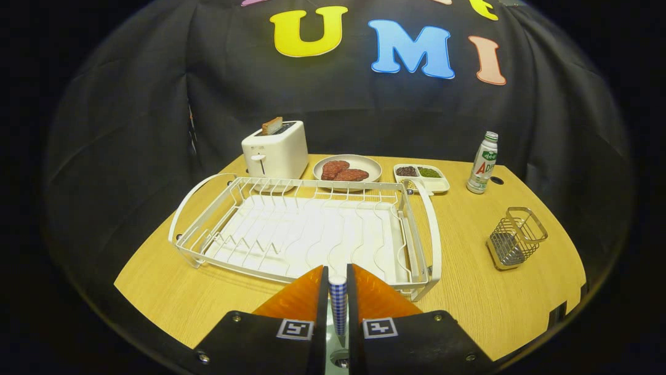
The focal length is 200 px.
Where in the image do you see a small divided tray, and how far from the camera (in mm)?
[421, 177], 547 mm

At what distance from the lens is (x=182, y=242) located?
283mm

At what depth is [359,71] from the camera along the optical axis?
2.146 feet

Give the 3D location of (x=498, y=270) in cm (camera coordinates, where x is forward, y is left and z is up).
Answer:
(24.8, -30.6, -17.7)

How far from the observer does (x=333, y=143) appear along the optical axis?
0.818 metres

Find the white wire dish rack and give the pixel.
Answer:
[304, 229]

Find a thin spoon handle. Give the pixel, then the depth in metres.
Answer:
(338, 303), 0.110 metres

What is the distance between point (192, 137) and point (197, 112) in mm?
152

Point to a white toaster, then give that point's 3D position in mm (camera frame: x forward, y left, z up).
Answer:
[275, 150], at (455, 136, 100)

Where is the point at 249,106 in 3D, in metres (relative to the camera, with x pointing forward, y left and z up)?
(0.754, 0.363, 0.402)

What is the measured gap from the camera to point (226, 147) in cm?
86.3

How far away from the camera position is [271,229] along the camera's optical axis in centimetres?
40.0

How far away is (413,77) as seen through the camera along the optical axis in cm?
64.0

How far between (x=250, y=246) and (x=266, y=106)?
0.666 metres

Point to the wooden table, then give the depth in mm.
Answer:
(483, 303), 197 mm

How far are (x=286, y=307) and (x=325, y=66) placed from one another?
836mm

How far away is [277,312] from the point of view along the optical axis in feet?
0.261

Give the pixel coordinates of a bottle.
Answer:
(483, 162)

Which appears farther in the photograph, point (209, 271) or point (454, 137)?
point (454, 137)

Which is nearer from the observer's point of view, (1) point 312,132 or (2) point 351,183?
(2) point 351,183

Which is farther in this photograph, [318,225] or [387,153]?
[387,153]

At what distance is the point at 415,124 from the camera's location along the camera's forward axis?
2.430 ft

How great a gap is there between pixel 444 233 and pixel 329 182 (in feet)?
0.897
